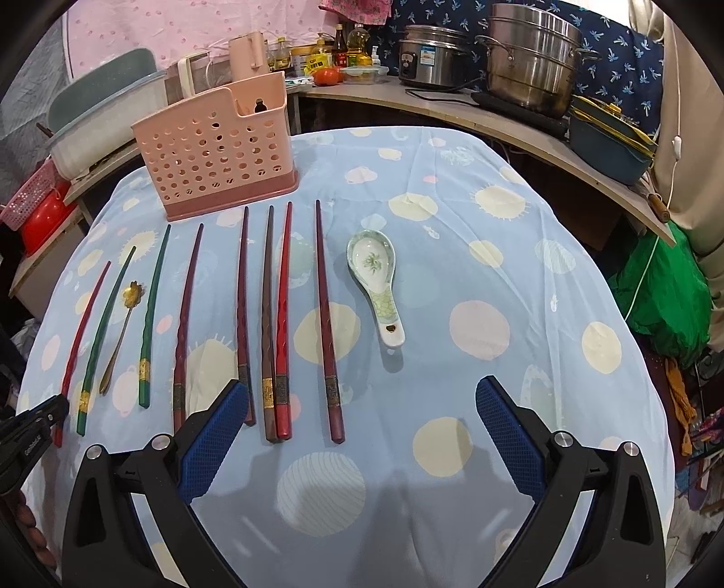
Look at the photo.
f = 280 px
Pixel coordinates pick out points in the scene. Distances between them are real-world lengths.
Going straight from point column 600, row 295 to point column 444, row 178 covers 22.7 centimeters.
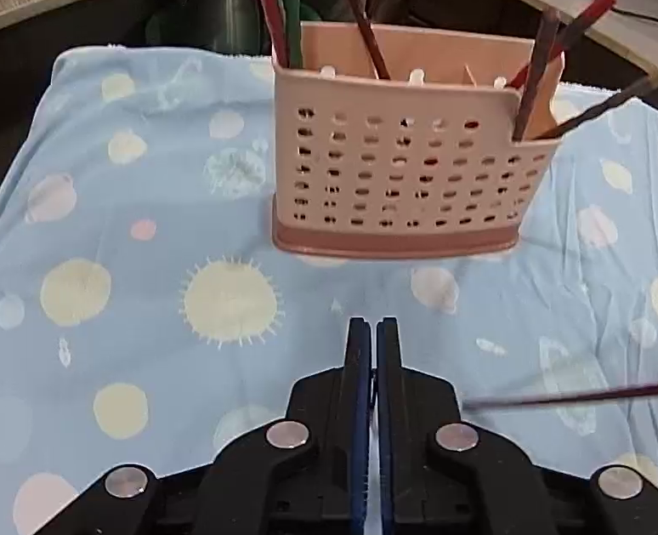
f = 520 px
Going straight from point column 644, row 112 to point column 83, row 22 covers 92.4 centimeters.
